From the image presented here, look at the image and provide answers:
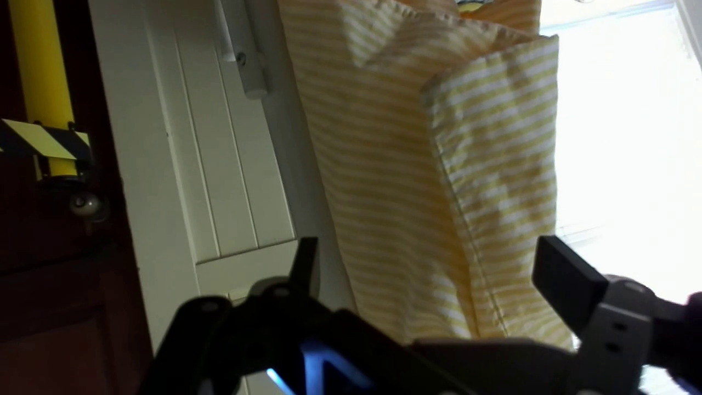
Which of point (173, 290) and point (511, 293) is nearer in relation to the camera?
point (511, 293)

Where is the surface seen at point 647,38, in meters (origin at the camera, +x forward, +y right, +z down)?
(1.033, 0.754, -0.416)

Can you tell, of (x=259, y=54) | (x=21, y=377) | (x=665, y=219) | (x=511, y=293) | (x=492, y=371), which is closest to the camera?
(x=492, y=371)

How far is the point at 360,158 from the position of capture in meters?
0.244

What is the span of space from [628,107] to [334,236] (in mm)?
1058

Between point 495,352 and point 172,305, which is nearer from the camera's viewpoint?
point 495,352

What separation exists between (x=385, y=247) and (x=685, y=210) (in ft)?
3.616

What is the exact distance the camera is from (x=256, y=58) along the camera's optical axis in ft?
0.936

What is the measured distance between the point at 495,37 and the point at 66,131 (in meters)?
0.633

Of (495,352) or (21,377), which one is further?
(21,377)

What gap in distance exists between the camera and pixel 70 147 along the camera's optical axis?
1.992 ft

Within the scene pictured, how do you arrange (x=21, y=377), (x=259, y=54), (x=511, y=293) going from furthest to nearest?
1. (x=21, y=377)
2. (x=259, y=54)
3. (x=511, y=293)

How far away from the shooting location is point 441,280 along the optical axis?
0.232 m

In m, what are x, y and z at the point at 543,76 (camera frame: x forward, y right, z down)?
(0.211, 0.099, -0.065)

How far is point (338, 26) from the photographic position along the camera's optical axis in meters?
0.230

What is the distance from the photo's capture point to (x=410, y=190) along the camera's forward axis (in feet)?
0.778

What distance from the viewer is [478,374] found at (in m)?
0.085

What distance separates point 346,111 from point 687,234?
3.715ft

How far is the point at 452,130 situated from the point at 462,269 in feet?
0.260

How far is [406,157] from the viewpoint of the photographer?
0.775ft

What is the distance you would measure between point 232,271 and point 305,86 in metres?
0.688

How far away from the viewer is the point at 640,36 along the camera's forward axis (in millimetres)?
1033

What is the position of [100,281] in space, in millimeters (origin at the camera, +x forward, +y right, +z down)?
(851, -537, 172)
